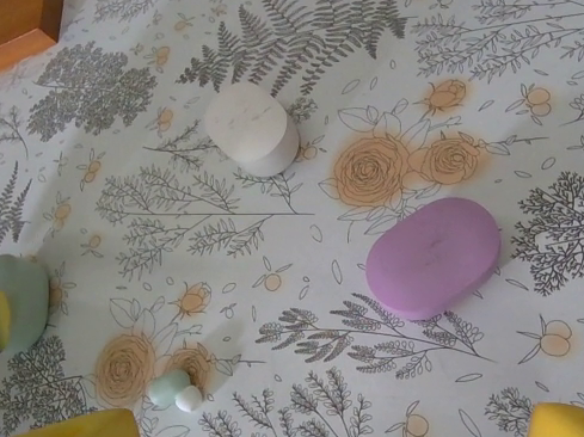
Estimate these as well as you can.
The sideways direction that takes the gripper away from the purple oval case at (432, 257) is left.
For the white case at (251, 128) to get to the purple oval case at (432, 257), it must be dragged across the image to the right.
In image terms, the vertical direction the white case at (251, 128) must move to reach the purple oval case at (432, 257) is down.
